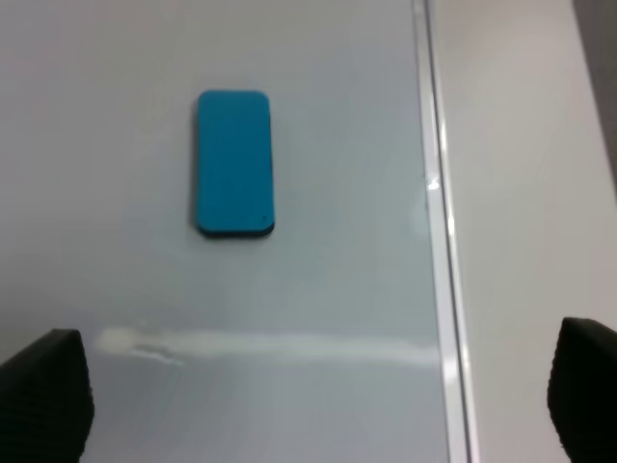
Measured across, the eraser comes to 5.2 cm.
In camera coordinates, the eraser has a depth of 40.4 cm.
